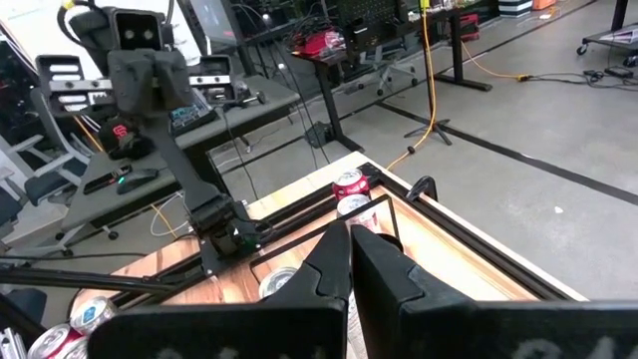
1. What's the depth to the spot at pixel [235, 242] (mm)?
661mm
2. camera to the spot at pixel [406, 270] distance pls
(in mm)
71mm
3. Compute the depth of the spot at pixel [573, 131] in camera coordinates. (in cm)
209.9cm
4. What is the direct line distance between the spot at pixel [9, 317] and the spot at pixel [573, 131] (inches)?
106.9in
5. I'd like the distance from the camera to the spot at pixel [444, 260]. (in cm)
53.7cm
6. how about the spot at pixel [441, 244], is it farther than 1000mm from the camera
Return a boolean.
false
